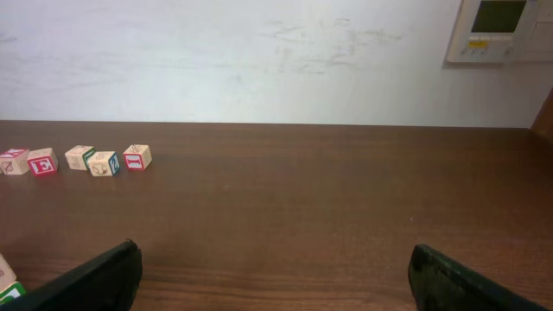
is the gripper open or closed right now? open
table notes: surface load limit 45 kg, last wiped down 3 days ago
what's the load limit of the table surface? 45 kg
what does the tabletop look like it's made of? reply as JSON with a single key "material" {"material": "wood"}
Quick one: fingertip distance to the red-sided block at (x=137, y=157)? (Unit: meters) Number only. 0.417
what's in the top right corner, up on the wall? white panel with a dark screen
